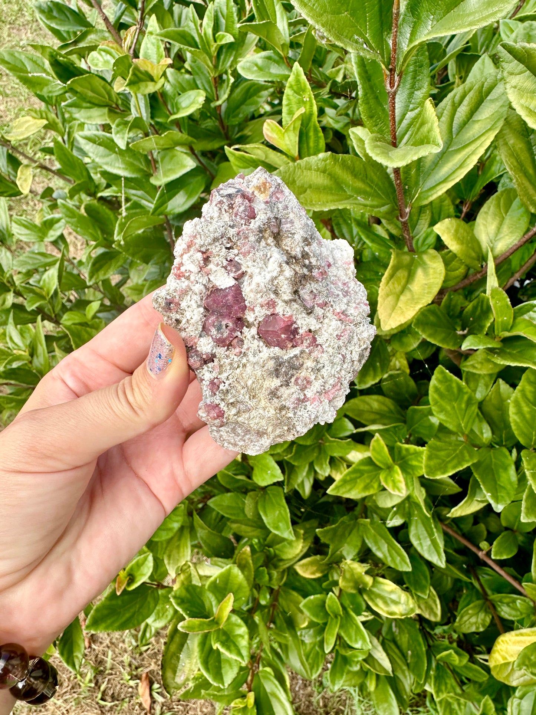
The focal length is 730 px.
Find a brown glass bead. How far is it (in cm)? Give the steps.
Position in the image: (33, 681)
Edge pixels: (18, 699), (46, 662)
Apparent size = sqrt((46 - 18)^2 + (699 - 662)^2) = 46 px
Physical size: about 1.8 cm
Distance = focal length * physical size / apparent size = 730 * 1.8 / 46 = 28.6 cm
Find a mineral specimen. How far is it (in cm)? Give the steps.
Position in the image: (265, 314)
Edge pixels: (242, 174), (284, 438)
Apparent size = sqrt((284 - 242)^2 + (438 - 174)^2) = 267 px
Physical size: about 8.5 cm
Distance = focal length * physical size / apparent size = 730 * 8.5 / 267 = 23.2 cm
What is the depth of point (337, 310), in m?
0.237
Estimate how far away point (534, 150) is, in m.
0.239
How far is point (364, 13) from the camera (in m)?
0.200
